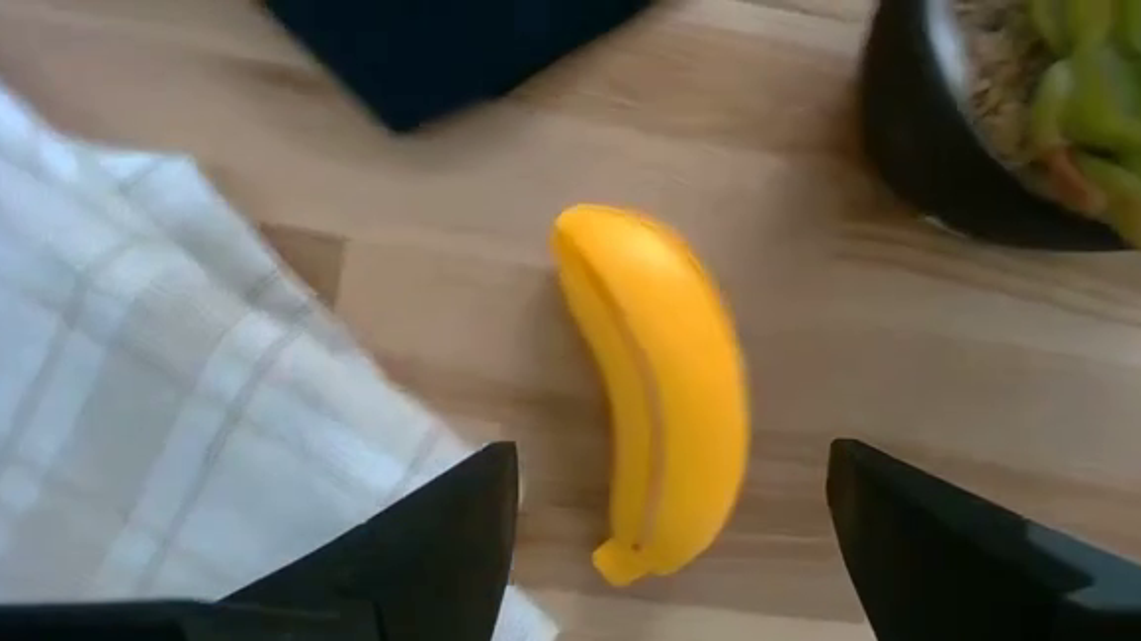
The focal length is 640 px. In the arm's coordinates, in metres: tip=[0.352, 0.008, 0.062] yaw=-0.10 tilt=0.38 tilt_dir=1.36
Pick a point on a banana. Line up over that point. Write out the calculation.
Banana: pixel (657, 386)
Spot straight below the gripper: (658, 441)
Error right in the picture ≈ 0.000 m
Error up in the picture ≈ 0.013 m
Picture right, in the arm's axes = (cos(yaw), sin(yaw)) = (cos(-0.10), sin(-0.10)) = (0.995, -0.100)
Picture up, in the arm's axes = (-sin(yaw), cos(yaw)) = (0.100, 0.995)
Move = error right × picture right + error up × picture up = 0.000 × (0.995, -0.100) + 0.013 × (0.100, 0.995) = (0.001, 0.013) m
Target = tip + move = (0.352, 0.008) + (0.001, 0.013) = (0.353, 0.021) m
Distance to move = √(0.001² + 0.013²) = 0.013 m
Lined up before the move (within 0.02 m)? 0.013 < 0.02, so yes
